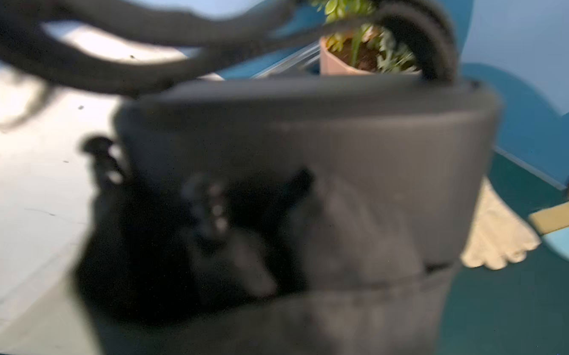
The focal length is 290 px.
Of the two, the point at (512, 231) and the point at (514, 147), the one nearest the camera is the point at (512, 231).
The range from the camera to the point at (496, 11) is 18 inches.
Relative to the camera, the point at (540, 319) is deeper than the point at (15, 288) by 8 inches.
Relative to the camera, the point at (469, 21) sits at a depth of 20 inches.
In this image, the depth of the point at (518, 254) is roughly 17 inches.
